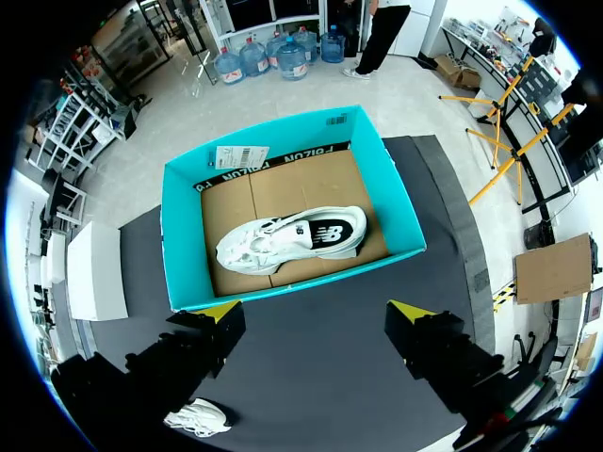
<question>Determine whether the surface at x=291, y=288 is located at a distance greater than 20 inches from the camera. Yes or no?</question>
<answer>No</answer>
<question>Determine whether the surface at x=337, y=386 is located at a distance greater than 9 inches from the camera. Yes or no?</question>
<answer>Yes</answer>
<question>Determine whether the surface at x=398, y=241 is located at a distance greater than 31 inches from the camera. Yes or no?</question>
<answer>No</answer>
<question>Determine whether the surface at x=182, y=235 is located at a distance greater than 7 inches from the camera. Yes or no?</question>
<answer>Yes</answer>
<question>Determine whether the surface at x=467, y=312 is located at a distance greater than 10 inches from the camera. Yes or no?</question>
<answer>Yes</answer>
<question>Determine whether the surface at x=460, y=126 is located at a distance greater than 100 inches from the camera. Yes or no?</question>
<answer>No</answer>
